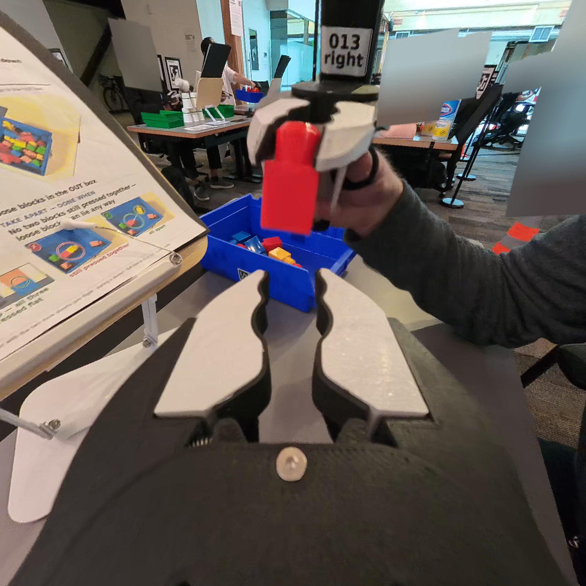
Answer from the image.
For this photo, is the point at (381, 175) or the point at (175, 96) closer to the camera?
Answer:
the point at (381, 175)
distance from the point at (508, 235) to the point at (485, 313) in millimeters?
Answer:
1180 millimeters
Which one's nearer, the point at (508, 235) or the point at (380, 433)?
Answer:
the point at (380, 433)
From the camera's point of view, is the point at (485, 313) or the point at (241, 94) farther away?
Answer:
the point at (241, 94)
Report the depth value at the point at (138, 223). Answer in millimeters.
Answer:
258 millimeters
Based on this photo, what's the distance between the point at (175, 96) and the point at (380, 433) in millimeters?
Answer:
3374 millimeters
